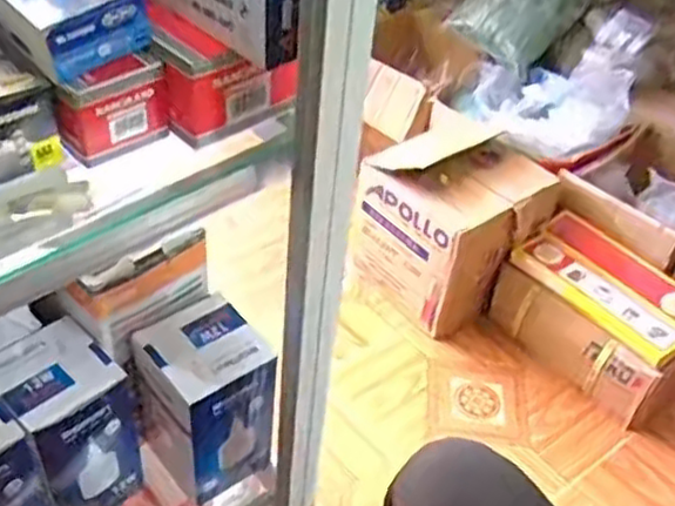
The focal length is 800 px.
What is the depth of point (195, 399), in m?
0.636
